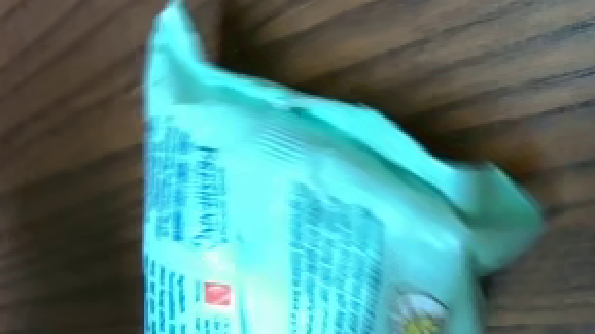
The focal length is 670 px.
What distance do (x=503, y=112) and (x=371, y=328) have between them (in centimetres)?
4.4

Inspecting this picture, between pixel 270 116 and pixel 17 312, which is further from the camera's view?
pixel 17 312

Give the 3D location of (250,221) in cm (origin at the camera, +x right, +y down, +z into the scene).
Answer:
(-0.8, 1.0, 12.0)

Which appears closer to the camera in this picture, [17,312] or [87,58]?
[87,58]

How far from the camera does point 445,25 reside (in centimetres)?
11.6

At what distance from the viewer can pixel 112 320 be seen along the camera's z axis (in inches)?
7.48

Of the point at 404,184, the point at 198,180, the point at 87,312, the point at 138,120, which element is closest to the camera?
the point at 404,184

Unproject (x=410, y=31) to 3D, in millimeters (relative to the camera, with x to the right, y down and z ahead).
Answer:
(21, -24, 120)

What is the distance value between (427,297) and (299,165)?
0.030 meters

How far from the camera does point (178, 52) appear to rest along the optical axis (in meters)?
0.126

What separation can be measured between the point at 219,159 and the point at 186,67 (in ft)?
0.059

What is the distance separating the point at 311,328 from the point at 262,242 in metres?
0.018

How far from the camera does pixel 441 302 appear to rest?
105 millimetres

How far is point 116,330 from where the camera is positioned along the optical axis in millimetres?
190

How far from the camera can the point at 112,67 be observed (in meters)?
0.165

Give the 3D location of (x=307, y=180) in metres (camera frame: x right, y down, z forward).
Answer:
(0.002, 0.002, 0.110)

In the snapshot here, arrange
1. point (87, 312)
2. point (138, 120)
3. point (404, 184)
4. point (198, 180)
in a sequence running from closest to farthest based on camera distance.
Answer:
point (404, 184) → point (198, 180) → point (138, 120) → point (87, 312)

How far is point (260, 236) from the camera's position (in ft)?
0.392

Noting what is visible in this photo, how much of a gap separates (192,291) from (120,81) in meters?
0.057

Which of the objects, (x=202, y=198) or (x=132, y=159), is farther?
(x=132, y=159)

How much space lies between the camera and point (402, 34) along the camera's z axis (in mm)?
121

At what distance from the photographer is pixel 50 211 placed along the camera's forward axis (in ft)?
0.631
